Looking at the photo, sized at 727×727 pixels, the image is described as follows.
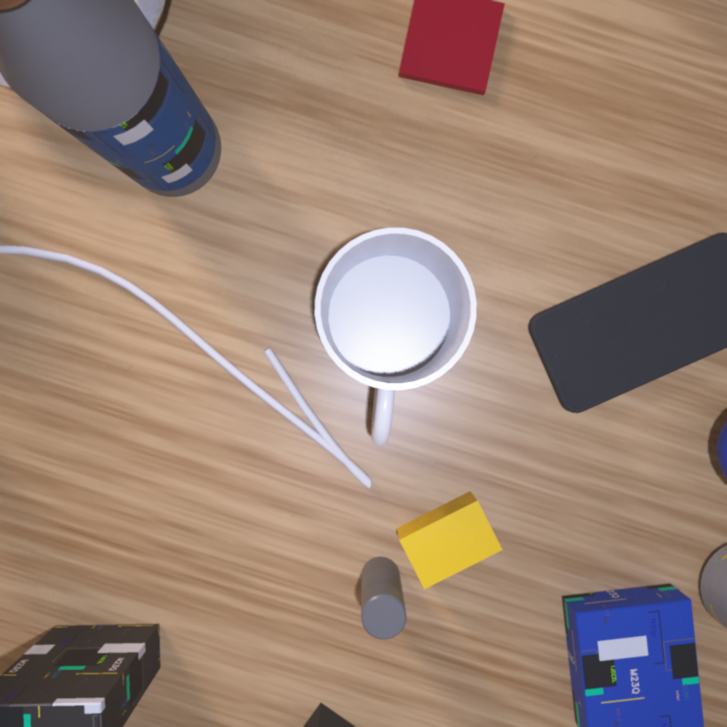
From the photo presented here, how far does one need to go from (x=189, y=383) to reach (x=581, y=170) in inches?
11.66

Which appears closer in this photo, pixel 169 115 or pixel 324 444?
pixel 169 115

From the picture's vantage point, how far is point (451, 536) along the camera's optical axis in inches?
14.48

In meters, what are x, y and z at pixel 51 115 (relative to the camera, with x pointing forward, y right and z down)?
(0.255, -0.136, -0.108)

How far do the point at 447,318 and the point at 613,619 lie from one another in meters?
0.216

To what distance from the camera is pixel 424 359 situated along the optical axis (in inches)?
15.18

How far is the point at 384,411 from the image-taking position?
0.320m

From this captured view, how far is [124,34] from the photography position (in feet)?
0.788

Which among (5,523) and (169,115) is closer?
(169,115)

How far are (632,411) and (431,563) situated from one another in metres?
0.168

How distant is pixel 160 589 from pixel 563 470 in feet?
0.927

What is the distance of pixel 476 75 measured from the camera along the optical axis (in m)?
0.378

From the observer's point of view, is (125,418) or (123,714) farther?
(125,418)

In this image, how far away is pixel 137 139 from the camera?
28.9cm

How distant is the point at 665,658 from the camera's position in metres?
0.368

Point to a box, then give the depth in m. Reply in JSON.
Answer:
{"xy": [633, 658], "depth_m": 0.368}

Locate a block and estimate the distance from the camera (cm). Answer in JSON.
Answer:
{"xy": [448, 539], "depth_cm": 36.8}

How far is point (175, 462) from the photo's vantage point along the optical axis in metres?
0.391

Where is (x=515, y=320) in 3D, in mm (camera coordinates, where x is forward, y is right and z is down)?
(389, 101, -28)
